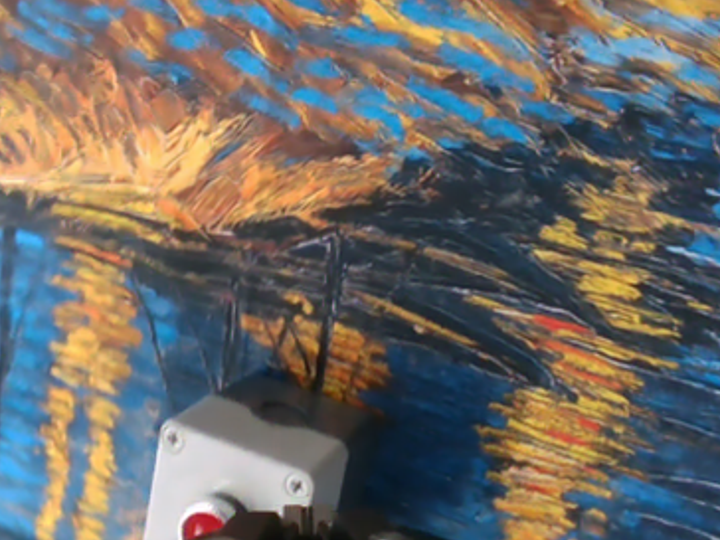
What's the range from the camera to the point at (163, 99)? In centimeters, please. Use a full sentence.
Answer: The point at (163, 99) is at a depth of 44.8 centimeters.
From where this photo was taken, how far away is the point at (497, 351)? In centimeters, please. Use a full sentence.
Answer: Looking through the camera, the point at (497, 351) is about 41.3 centimeters away.
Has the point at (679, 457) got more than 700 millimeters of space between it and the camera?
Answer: no
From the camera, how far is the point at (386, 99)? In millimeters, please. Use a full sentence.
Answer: The distance from the camera to the point at (386, 99) is 408 millimeters.
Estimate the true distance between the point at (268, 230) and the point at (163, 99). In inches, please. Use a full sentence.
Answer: The estimated distance from the point at (163, 99) to the point at (268, 230) is 3.4 inches.
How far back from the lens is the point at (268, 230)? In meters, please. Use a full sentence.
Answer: The camera sees the point at (268, 230) at a depth of 0.442 meters.
